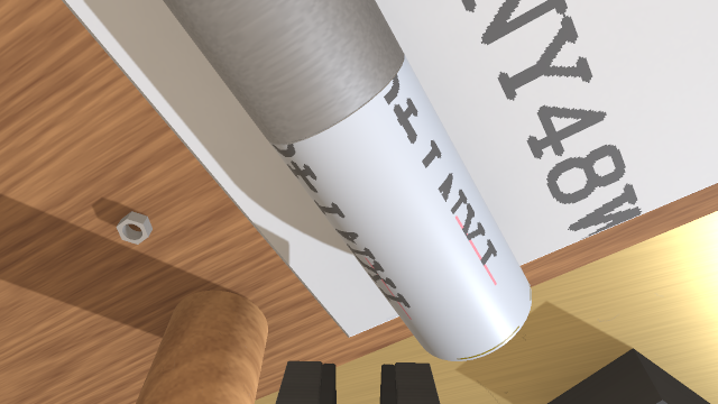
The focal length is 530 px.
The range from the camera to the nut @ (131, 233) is 0.189 metres.
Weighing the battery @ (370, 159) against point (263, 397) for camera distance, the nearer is the battery @ (370, 159).
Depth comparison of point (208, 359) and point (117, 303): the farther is point (117, 303).
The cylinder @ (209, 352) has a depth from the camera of 0.180 metres.
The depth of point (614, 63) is 0.068 metres.
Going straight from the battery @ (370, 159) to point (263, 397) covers 0.214 metres.
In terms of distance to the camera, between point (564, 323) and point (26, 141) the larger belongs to point (564, 323).
